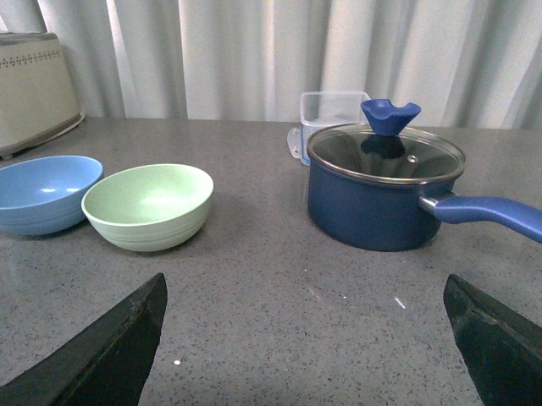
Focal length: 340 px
Camera-to-spot at (186,217) range? 12.9 in or so.
How far from the camera would you say the spot at (124,46) is? Roughly 28.3 in.
how far away is the spot at (487,107) from the camera in this shot About 29.3 in.
